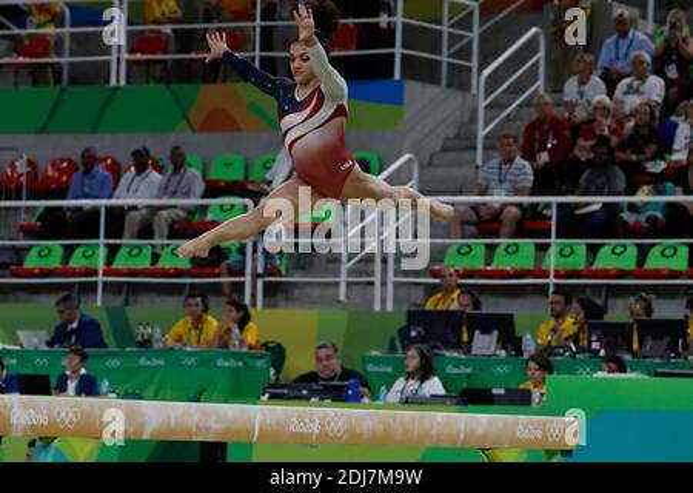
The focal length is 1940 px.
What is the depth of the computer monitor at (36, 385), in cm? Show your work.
Endpoints: (18, 383), (51, 384)
Physical size ≈ 25.6 cm
Apparent size = √((51 − 18)² + (384 − 383)²) = 33 px
Distance = focal length × physical size / apparent size = 1940 × 25.6 / 33 = 1505.0 cm
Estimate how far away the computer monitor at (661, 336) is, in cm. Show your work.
Endpoints: (636, 336), (686, 336)
Physical size ≈ 37.0 cm
Apparent size = 686 − 636 = 50 px
Distance = focal length × physical size / apparent size = 1940 × 37.0 / 50 = 1435.6 cm
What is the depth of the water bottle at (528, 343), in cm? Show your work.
Endpoints: (526, 332), (526, 358)
Physical size ≈ 19.5 cm
Apparent size = 358 − 332 = 26 px
Distance = focal length × physical size / apparent size = 1940 × 19.5 / 26 = 1455.0 cm
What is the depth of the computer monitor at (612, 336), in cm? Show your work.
Endpoints: (587, 337), (632, 337)
Physical size ≈ 32.6 cm
Apparent size = 632 − 587 = 45 px
Distance = focal length × physical size / apparent size = 1940 × 32.6 / 45 = 1405.4 cm
